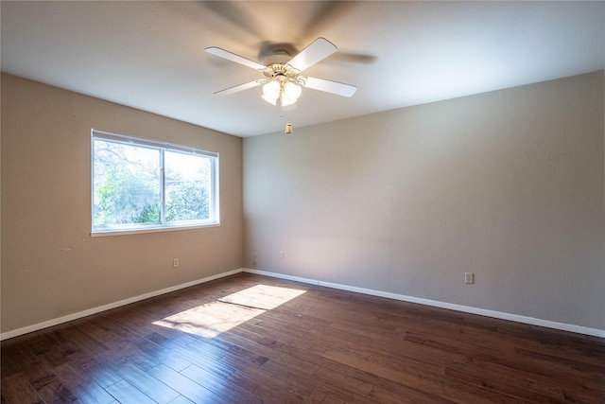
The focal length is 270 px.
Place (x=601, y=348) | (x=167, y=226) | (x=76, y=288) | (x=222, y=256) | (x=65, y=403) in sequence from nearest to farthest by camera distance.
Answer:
(x=65, y=403) → (x=601, y=348) → (x=76, y=288) → (x=167, y=226) → (x=222, y=256)

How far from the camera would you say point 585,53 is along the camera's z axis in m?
2.10

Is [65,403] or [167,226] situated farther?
[167,226]

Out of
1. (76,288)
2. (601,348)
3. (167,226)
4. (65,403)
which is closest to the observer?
(65,403)

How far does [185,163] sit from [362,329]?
3210 millimetres

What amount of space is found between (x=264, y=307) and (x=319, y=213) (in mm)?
1503

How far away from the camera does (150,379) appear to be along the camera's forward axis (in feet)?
6.00

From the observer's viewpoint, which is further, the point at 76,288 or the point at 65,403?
the point at 76,288

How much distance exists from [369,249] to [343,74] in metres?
2.13

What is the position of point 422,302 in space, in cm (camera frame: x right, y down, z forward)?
(140, 117, 317)

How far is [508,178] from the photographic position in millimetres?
2740

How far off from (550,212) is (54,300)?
484 cm

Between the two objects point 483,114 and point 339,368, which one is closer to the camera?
point 339,368

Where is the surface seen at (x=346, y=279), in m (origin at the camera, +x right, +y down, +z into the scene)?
(0.60, 1.06, 3.71)

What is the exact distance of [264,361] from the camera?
2031mm

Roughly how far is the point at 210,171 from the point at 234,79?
2147mm

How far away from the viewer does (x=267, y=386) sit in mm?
1761

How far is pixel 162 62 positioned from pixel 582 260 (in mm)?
4051

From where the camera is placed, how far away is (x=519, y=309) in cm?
269

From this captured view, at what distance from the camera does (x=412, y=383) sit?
178cm

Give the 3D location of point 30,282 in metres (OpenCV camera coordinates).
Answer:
(-2.51, 0.74, 2.49)

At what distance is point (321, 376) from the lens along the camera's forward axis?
73.2 inches

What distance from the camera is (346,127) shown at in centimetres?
368
